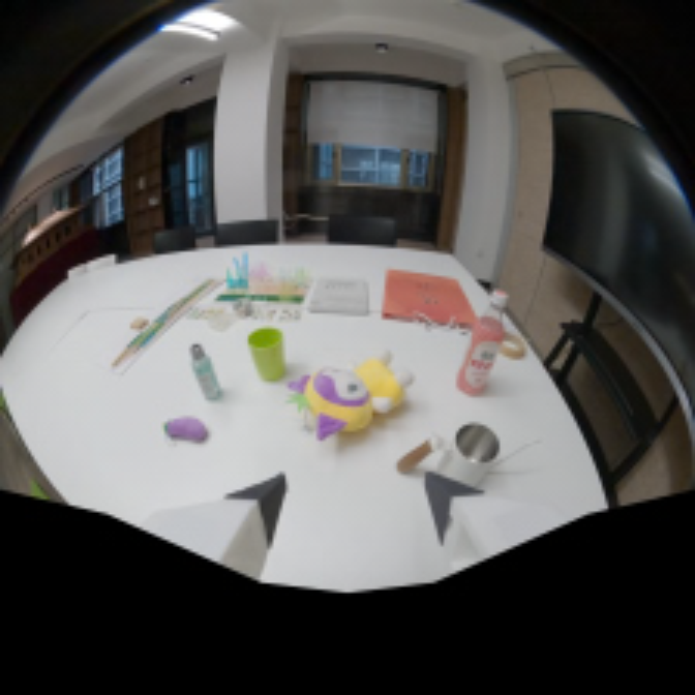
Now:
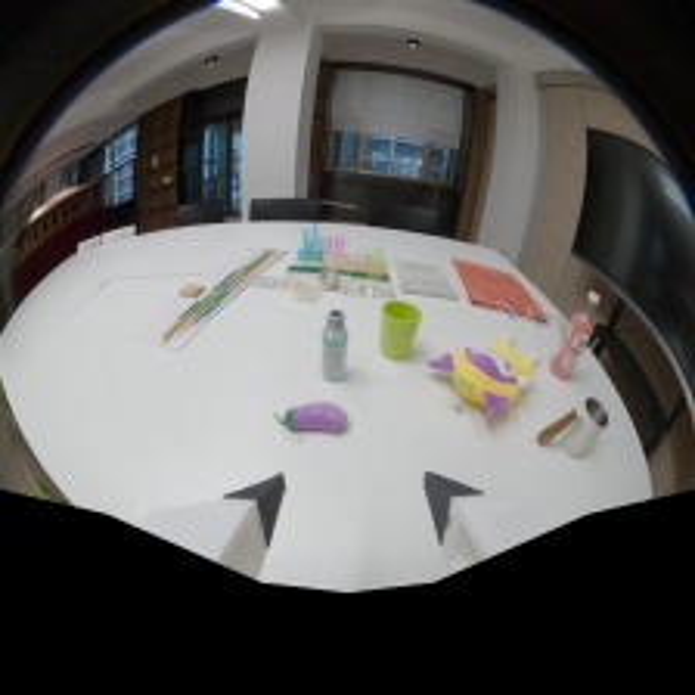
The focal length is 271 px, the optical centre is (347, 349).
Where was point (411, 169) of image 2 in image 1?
[389, 176]
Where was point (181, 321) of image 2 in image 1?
[126, 350]
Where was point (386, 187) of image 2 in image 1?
[365, 197]
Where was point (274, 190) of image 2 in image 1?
[246, 211]
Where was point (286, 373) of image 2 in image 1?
[181, 393]
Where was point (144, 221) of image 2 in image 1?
[134, 243]
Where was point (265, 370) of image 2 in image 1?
[168, 391]
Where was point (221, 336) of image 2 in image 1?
[149, 363]
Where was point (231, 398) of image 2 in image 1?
[142, 412]
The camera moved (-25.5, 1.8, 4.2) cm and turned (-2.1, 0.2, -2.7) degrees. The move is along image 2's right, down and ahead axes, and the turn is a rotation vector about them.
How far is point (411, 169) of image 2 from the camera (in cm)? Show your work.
Same point in image 1: (389, 176)
Lens distortion: too large to triangulate
Depth by eye ≈ 387.9 cm
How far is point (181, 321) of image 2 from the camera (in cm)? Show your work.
Same point in image 1: (126, 350)
Lens distortion: too large to triangulate
Depth by eye ≈ 54.3 cm
